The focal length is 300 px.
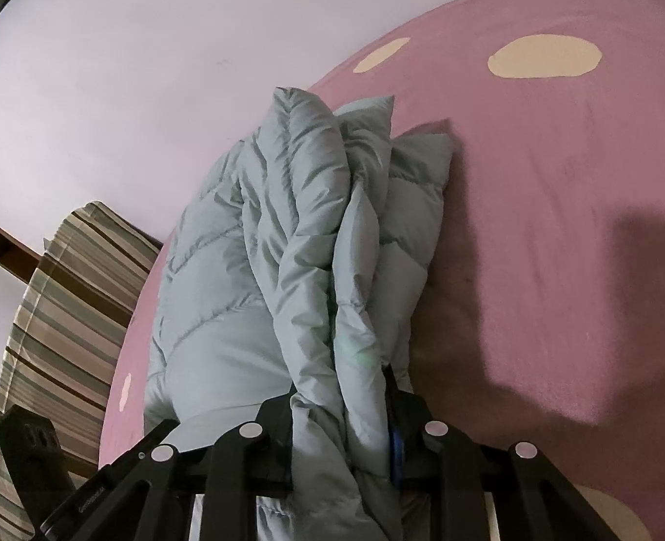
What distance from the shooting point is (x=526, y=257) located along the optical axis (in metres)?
0.106

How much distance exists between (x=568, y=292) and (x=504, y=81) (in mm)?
185

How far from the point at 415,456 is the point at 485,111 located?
211mm

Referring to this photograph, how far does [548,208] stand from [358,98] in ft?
1.070

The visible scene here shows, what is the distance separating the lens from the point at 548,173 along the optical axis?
116mm

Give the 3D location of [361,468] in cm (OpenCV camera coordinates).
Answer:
(0.8, 5.6, 7.2)

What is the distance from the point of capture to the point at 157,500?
4.3 cm

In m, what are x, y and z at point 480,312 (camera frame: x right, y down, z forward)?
(0.059, 0.016, 0.110)

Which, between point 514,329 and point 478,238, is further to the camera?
point 478,238

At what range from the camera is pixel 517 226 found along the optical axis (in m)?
0.116

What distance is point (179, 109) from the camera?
2.144ft

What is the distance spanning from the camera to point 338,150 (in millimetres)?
125

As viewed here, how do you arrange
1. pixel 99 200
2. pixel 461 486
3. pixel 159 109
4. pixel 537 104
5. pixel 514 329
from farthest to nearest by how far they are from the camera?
pixel 99 200 → pixel 159 109 → pixel 537 104 → pixel 514 329 → pixel 461 486

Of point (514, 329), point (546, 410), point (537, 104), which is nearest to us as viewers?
point (546, 410)

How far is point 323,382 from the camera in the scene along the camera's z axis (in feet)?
0.298

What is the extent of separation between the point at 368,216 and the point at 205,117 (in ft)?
2.547

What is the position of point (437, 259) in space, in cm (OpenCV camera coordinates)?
(5.1, -0.6, 14.0)

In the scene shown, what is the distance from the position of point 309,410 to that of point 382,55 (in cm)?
53.0

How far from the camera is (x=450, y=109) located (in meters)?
0.201

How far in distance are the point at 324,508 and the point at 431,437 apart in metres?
0.035

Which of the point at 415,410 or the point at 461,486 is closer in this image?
the point at 461,486

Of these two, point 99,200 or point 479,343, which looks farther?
point 99,200

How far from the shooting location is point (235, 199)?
19.0 centimetres
